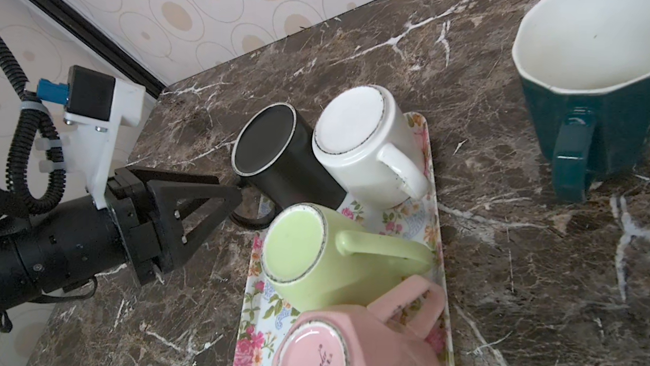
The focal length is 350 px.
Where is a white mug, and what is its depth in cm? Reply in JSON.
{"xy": [365, 145], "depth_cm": 28.4}
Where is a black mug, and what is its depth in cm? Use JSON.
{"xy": [274, 160], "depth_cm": 30.9}
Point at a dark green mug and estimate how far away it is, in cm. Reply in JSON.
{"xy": [608, 37], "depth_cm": 23.0}
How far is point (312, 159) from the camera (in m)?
0.323
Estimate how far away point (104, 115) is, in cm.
24.9
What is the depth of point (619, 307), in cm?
22.5
